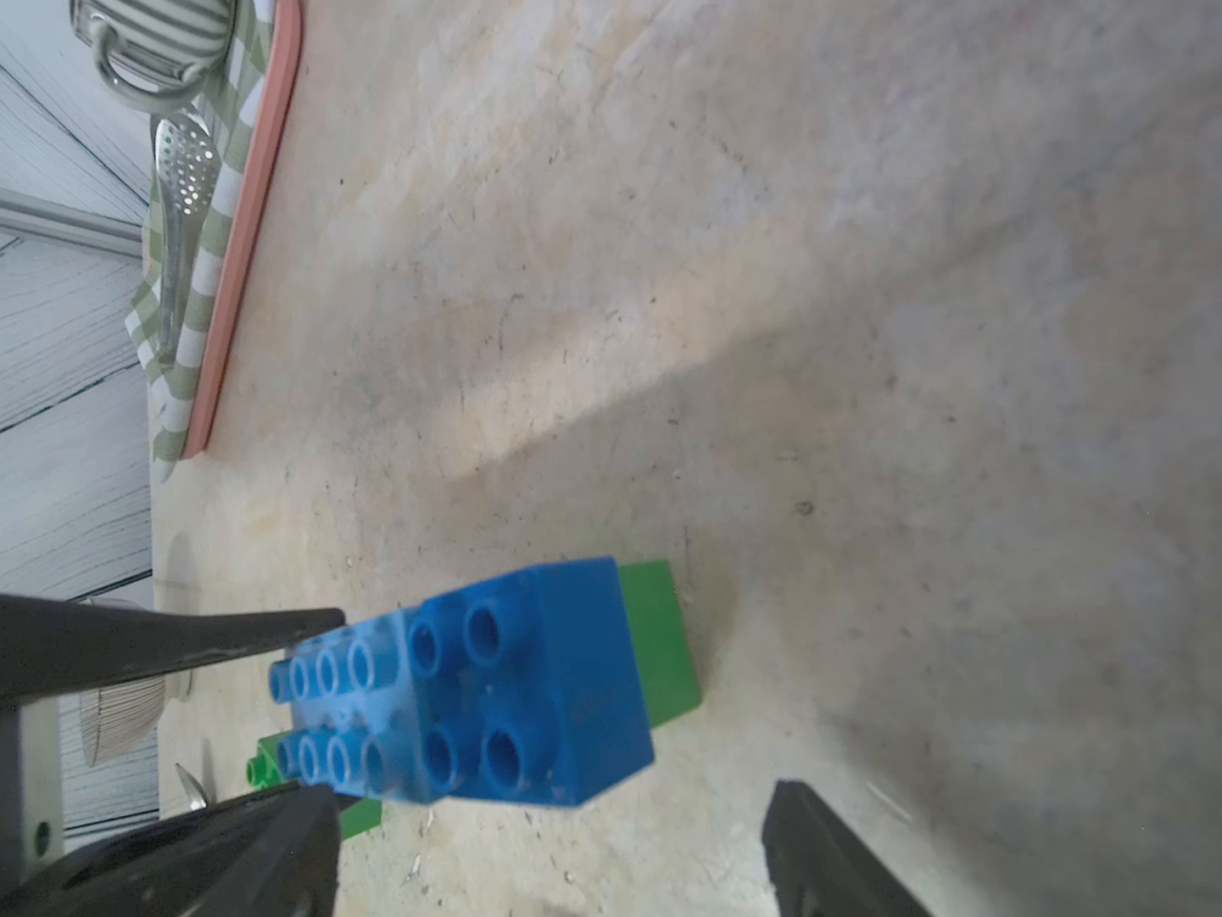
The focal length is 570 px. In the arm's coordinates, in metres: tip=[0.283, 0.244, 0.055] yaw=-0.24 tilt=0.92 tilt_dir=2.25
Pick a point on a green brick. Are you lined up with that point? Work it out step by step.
Green brick: at (664, 657)
Spot straight below the gripper: (696, 728)
Gap right in the picture ≈ -0.005 m
Gap up in the picture ≈ 0.014 m
Picture right, in the arm's axes = (cos(yaw), sin(yaw)) = (cos(-0.24), sin(-0.24)) = (0.971, -0.238)
Picture up, in the arm's axes = (-sin(yaw), cos(yaw)) = (0.238, 0.971)
Move = gap right × picture right + gap up × picture up = -0.005 × (0.971, -0.238) + 0.014 × (0.238, 0.971) = (-0.002, 0.015) m
New position = tip + move = (0.283, 0.244) + (-0.002, 0.015) = (0.281, 0.259) m
Length of the move = √((-0.002)² + 0.015²) = 0.015 m
Lined up (within 0.02 m)? 0.015 < 0.02, so yes
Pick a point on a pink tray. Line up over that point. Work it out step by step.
Pink tray: at (285, 25)
Spot straight below the gripper: (696, 728)
Gap right in the picture ≈ -0.226 m
Gap up in the picture ≈ 0.263 m
Picture right, in the arm's axes = (cos(yaw), sin(yaw)) = (cos(-0.24), sin(-0.24)) = (0.971, -0.238)
Picture up, in the arm's axes = (-sin(yaw), cos(yaw)) = (0.238, 0.971)
Move = gap right × picture right + gap up × picture up = -0.226 × (0.971, -0.238) + 0.263 × (0.238, 0.971) = (-0.157, 0.309) m
New position = tip + move = (0.283, 0.244) + (-0.157, 0.309) = (0.126, 0.553) m
Length of the move = √((-0.157)² + 0.309²) = 0.347 m
Lined up before moving (within 0.02 m)? 0.347 ≥ 0.02, so no
